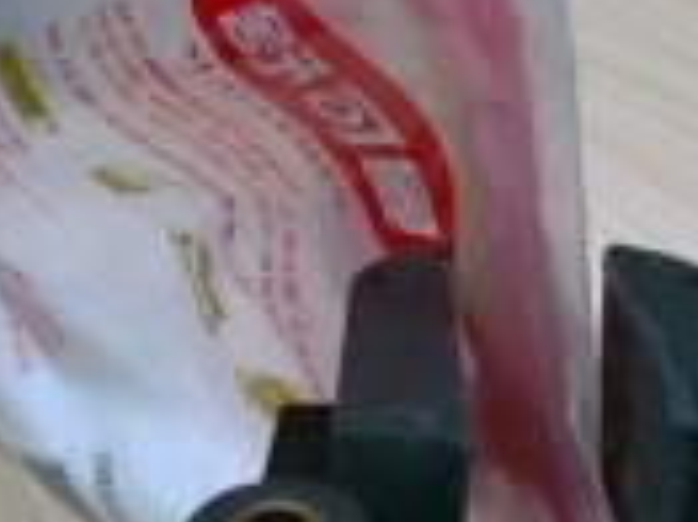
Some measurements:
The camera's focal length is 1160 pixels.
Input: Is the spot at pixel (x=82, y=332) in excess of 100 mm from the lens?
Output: Yes
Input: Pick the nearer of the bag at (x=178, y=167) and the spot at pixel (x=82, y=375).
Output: The bag at (x=178, y=167)
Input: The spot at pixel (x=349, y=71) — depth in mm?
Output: 129 mm
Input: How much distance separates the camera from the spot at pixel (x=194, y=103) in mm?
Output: 160 mm
